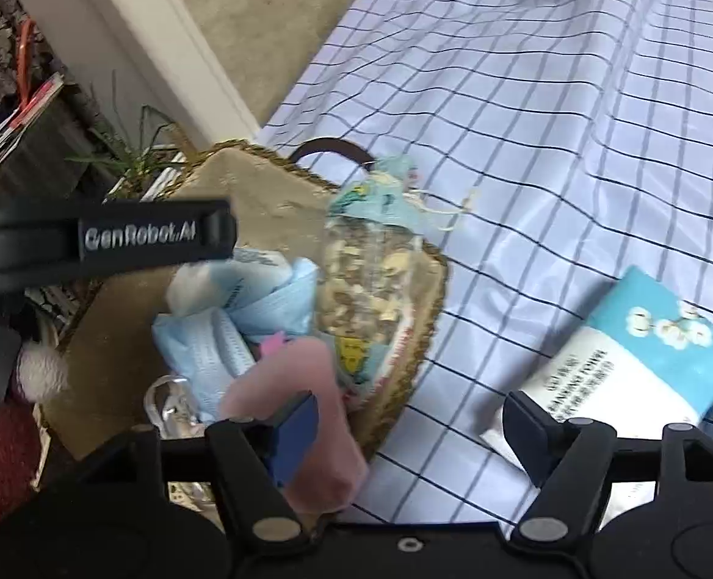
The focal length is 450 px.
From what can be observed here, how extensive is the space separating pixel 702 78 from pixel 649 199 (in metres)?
0.19

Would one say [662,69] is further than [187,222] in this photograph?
Yes

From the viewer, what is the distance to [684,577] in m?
0.04

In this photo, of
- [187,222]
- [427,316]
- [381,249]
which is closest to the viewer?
[187,222]

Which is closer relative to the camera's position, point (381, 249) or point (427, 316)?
point (381, 249)

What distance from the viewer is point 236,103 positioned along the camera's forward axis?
1.769ft

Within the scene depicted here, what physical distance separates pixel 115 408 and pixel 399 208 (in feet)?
0.73

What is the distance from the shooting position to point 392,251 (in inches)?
9.17

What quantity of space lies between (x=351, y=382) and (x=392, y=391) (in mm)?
29

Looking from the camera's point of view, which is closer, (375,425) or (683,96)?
(375,425)

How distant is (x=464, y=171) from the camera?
0.35m

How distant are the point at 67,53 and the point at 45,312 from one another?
548mm

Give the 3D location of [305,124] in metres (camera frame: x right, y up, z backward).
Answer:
(-0.055, 0.169, -0.448)

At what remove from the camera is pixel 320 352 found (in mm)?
230

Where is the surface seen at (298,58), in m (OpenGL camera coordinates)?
(-0.093, 0.335, -0.605)

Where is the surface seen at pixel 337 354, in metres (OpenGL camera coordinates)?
(-0.010, -0.033, -0.232)

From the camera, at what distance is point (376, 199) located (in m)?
0.23

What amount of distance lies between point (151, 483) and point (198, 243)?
2.52 inches

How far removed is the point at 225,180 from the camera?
0.30 m

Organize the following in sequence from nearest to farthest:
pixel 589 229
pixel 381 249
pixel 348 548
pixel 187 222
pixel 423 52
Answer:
pixel 348 548
pixel 187 222
pixel 381 249
pixel 589 229
pixel 423 52

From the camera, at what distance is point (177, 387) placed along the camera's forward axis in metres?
0.26

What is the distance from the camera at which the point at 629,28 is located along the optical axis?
354 mm

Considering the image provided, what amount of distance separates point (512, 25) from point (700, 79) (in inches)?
8.67
